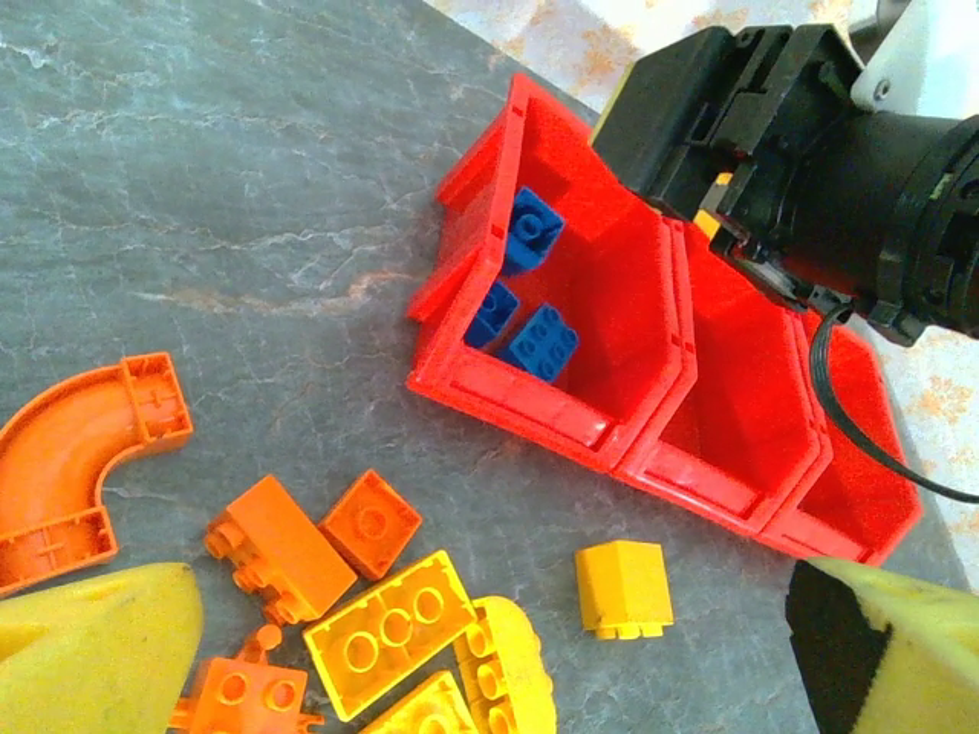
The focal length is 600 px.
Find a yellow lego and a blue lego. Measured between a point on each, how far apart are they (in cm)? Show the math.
Yellow lego: at (623, 589), depth ~ 28.2 cm
Blue lego: at (542, 347), depth ~ 32.9 cm
Gap in the image plane ~ 12.0 cm
Depth gap = 32.9 - 28.2 = 4.7 cm
Distance = sqrt(gap in the image plane**2 + depth gap**2) = sqrt(12.0**2 + 4.7**2) = 12.9 cm
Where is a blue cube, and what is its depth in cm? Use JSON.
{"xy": [500, 305], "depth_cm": 32.4}
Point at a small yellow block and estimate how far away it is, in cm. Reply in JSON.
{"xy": [433, 707], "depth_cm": 22.7}
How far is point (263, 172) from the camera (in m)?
0.30
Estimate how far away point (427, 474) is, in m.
0.28
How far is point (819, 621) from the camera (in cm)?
8.4
